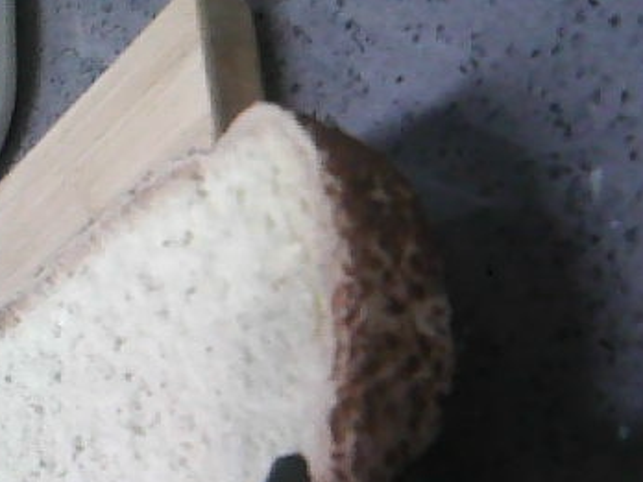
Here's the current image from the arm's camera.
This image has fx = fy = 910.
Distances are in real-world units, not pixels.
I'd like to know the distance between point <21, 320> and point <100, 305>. Estimated: 3.2 centimetres.
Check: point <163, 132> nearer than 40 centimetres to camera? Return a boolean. True
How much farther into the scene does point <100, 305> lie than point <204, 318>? 2.5 centimetres behind.
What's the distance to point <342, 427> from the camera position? About 10.0 centimetres from the camera.
